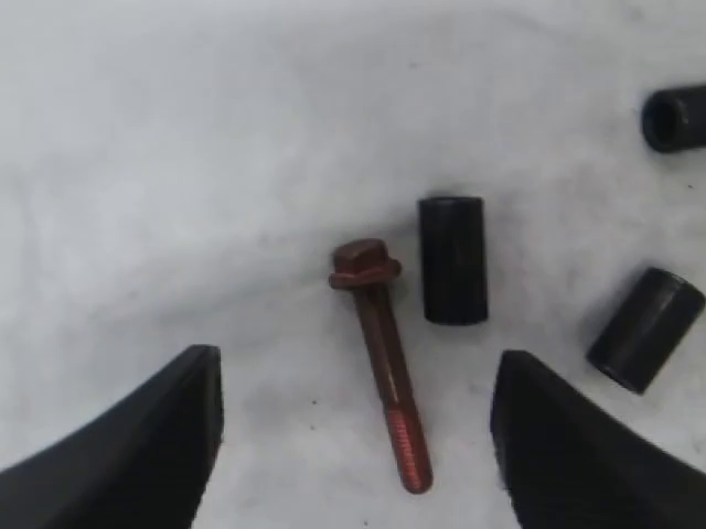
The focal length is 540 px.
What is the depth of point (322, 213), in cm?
15.1
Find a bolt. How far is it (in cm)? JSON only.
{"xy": [388, 369], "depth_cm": 15.0}
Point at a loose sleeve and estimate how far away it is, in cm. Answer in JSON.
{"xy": [452, 259], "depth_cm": 14.5}
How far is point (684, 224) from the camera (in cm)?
16.8
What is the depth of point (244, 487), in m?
0.157
